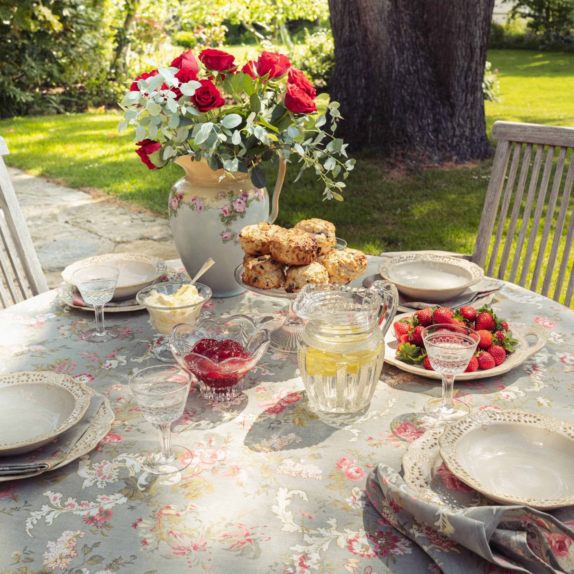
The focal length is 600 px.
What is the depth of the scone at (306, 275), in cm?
150.3
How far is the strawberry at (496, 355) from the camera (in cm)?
141.8
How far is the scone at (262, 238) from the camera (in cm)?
157.1
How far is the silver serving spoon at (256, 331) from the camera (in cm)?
138.4
